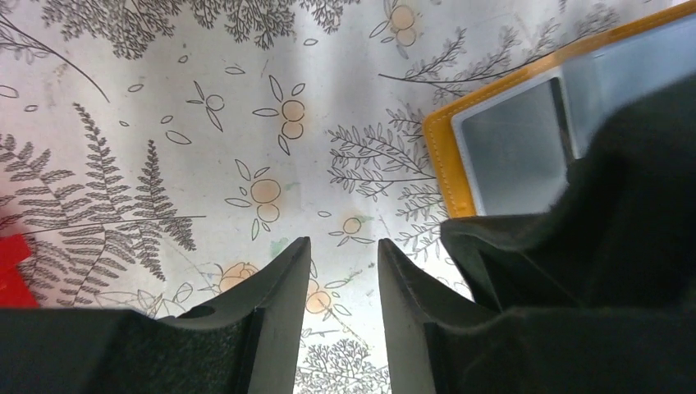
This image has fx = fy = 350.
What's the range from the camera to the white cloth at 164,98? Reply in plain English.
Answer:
The camera sees the white cloth at 164,98 at a depth of 138 millimeters.
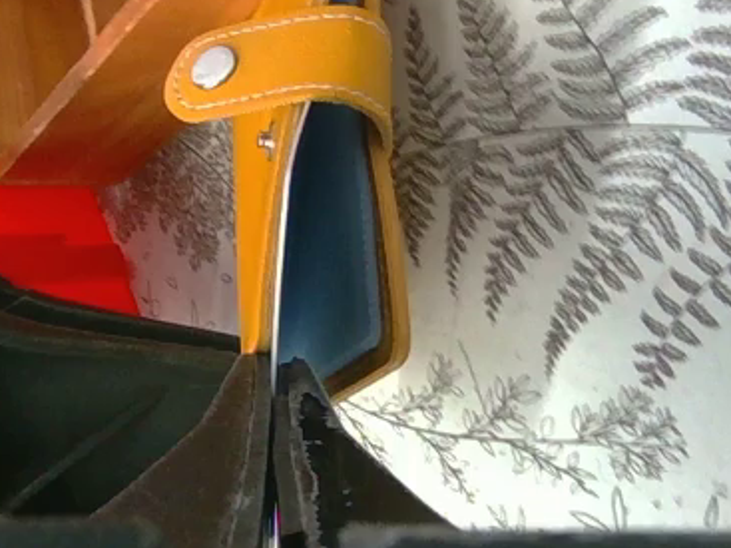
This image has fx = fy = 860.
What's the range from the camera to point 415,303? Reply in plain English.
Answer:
The camera sees point 415,303 at a depth of 215 millimeters.
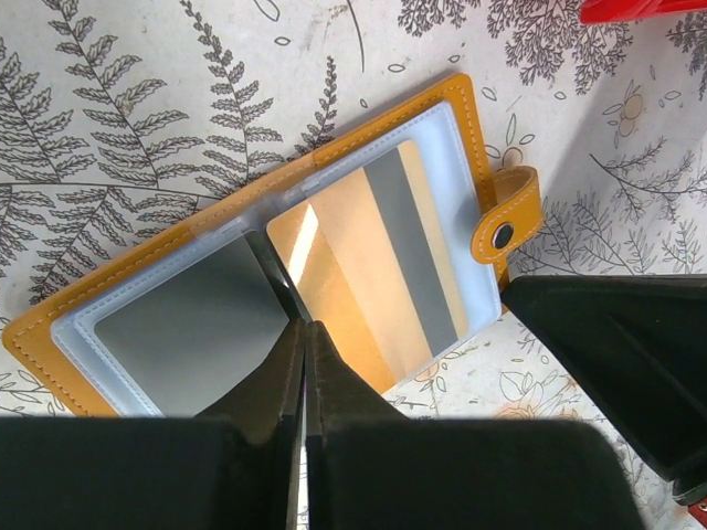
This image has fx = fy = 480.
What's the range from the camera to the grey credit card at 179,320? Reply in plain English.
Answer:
The camera sees the grey credit card at 179,320 at a depth of 134 millimeters.
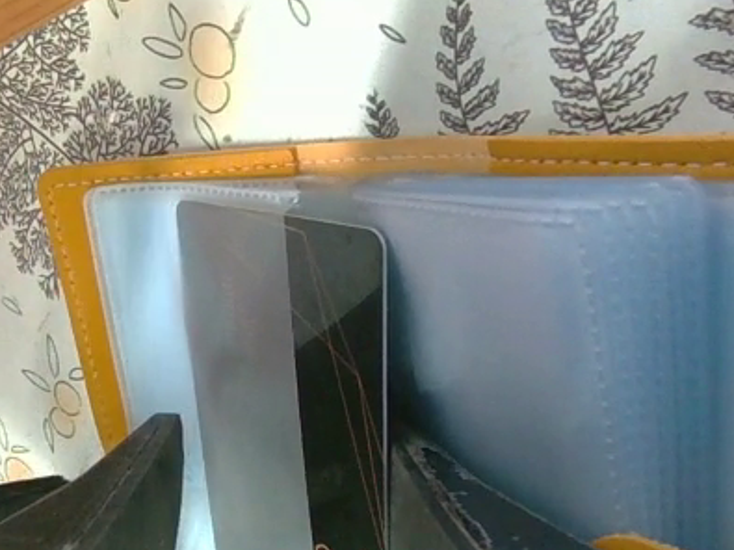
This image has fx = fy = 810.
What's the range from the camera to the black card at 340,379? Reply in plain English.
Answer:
The camera sees the black card at 340,379 at a depth of 128 millimeters.
